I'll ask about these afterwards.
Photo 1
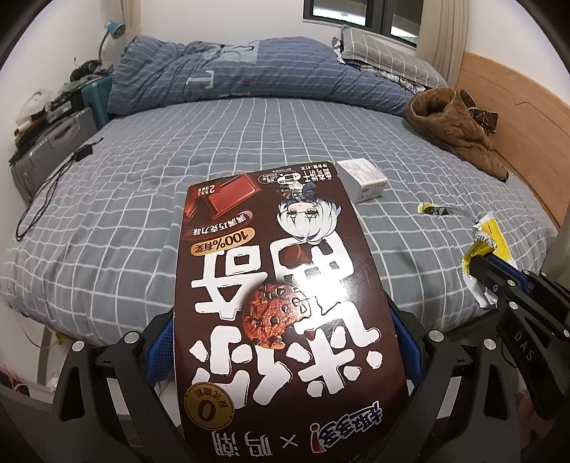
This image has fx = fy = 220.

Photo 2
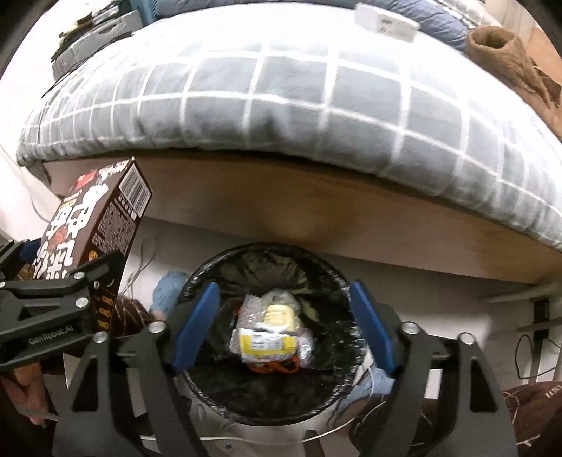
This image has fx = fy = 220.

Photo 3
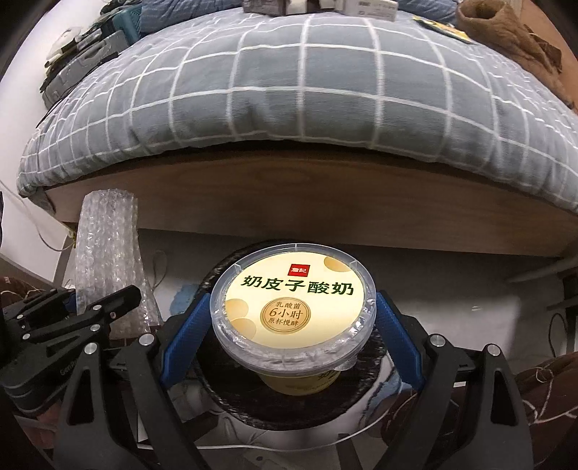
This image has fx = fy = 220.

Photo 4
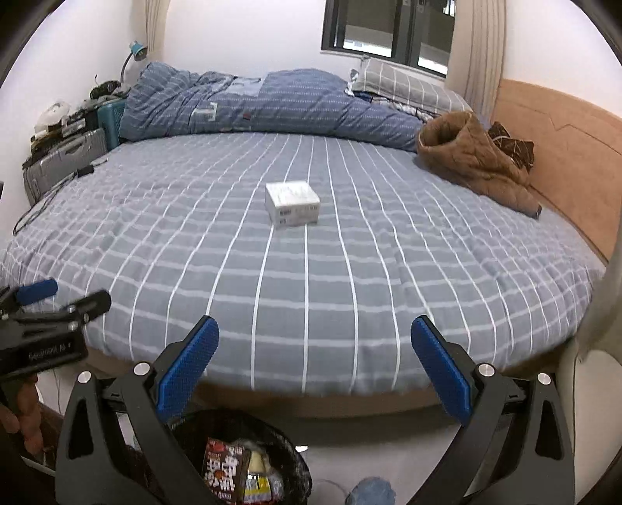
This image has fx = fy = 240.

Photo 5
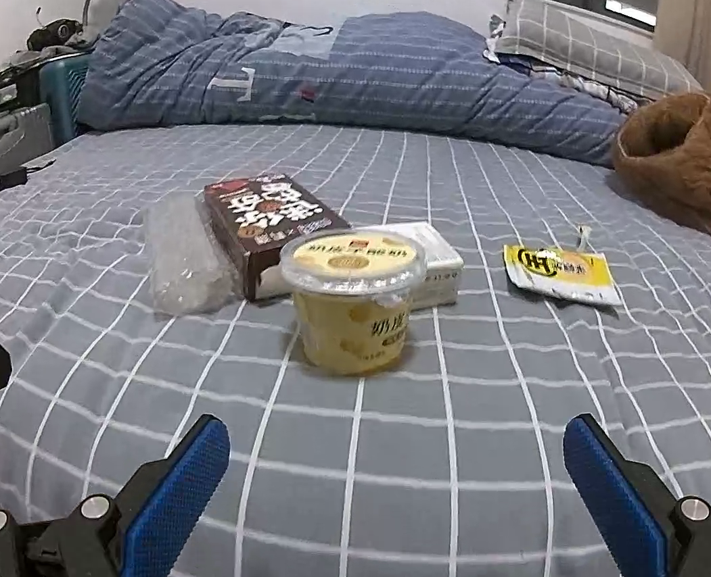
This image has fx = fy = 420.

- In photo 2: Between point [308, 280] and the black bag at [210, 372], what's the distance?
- approx. 23.7cm
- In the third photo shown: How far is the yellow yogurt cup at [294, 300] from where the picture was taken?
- approx. 10.7cm
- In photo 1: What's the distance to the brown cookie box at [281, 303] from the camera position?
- approx. 7.9cm
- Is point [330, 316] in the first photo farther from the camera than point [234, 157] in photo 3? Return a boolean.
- false
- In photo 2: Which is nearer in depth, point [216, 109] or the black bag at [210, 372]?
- point [216, 109]
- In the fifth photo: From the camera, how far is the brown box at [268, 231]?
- approx. 31.7cm
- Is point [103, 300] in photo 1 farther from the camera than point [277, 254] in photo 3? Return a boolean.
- true
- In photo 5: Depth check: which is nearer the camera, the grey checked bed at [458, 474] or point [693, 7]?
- the grey checked bed at [458, 474]
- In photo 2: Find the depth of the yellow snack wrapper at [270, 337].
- approx. 35.5cm
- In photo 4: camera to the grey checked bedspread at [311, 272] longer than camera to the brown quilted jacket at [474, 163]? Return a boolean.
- false
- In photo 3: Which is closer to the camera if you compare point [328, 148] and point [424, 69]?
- point [424, 69]
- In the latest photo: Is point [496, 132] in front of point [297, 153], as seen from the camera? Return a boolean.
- false
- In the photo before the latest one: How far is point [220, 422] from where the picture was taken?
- approx. 34.1cm
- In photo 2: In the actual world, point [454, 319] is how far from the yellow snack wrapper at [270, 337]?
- approx. 58.8cm
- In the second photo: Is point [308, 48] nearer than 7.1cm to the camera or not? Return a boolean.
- false
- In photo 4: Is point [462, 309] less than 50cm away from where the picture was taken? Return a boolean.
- true
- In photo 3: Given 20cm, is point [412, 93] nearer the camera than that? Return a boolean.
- true
